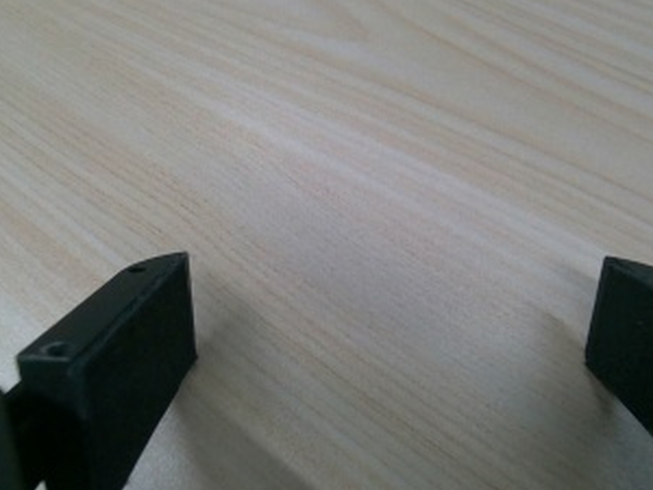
Query: Is the point at (x=449, y=371) farther from the camera than the point at (x=460, y=20), or is it the other way around?
Result: The point at (x=460, y=20)
Query: Guess how far the point at (x=614, y=271) is from the lens. (in meters) Roughly is fine.
Result: 0.08 m
Query: Estimate how far from the lens the point at (x=523, y=129) is. (in meters) Roughly is fine.
Result: 0.13 m
Query: Depth reading at the point at (x=471, y=303) in meters? Roughly is fine.
Result: 0.11 m
Query: From the camera, how far is the point at (x=499, y=406) in meters? Roughly is fine.
Result: 0.10 m
